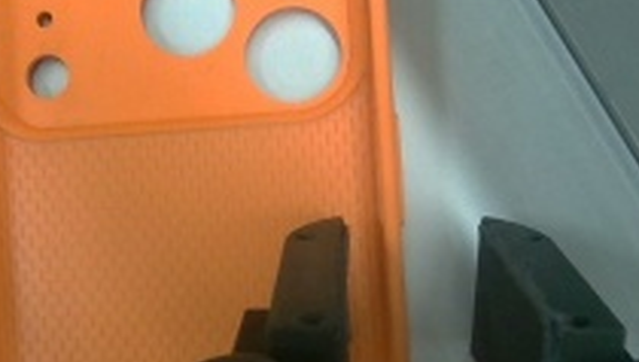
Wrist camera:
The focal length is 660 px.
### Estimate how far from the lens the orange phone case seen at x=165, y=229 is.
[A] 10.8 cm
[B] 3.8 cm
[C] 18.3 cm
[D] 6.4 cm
[A] 10.8 cm

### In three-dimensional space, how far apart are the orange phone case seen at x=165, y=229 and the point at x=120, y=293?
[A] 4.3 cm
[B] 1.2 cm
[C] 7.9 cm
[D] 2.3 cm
[B] 1.2 cm

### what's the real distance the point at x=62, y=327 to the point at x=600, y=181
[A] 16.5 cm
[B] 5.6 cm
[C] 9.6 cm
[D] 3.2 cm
[C] 9.6 cm

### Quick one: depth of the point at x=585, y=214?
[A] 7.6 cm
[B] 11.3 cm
[B] 11.3 cm

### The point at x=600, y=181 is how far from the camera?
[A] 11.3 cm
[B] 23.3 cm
[A] 11.3 cm

